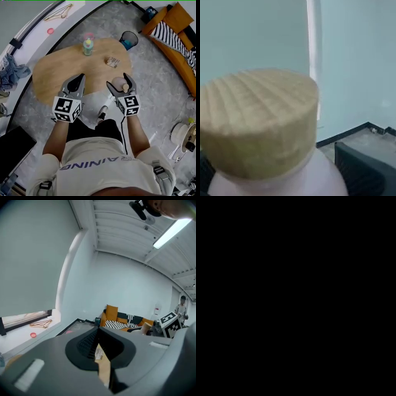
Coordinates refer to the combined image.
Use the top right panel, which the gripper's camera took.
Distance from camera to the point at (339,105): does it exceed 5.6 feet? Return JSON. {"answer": false}
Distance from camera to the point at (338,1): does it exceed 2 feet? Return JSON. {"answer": true}
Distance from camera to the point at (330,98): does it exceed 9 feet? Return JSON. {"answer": false}
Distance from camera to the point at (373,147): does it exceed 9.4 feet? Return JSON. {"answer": false}
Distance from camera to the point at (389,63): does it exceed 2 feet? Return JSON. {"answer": true}
